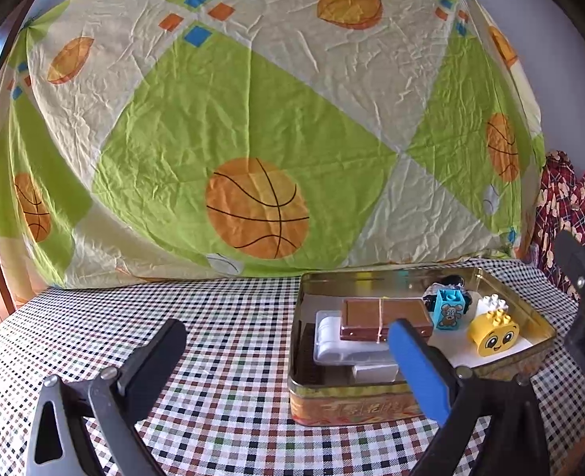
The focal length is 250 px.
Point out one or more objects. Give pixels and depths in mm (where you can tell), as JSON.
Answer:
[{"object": "white block", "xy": [345, 345], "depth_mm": 178}, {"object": "brown flat box", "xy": [382, 319], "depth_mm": 172}, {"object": "yellow face brick", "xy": [492, 333]}, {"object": "blue cube brick", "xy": [449, 309], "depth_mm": 231}, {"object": "gold tin tray", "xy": [349, 409], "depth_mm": 140}]

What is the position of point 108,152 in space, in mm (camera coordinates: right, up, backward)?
(-304, 148, -302)

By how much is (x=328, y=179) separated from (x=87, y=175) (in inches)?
16.69

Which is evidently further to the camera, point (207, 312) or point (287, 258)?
point (287, 258)

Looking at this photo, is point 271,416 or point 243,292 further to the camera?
point 243,292

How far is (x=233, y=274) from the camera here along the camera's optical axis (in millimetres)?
422

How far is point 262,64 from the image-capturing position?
30.3 centimetres

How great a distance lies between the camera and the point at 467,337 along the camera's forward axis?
0.702 feet

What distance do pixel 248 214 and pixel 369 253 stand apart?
0.210 m

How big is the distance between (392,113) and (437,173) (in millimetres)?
133

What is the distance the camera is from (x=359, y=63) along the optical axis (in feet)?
1.036

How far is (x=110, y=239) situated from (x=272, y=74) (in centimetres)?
40.0

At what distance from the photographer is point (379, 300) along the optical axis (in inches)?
7.72

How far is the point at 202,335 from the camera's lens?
272 mm

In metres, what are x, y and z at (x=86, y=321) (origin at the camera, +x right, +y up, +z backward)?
(-0.333, -0.130, -0.271)

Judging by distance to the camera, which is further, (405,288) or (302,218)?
(302,218)

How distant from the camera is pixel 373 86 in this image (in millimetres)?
327

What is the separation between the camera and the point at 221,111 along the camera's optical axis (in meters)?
0.314
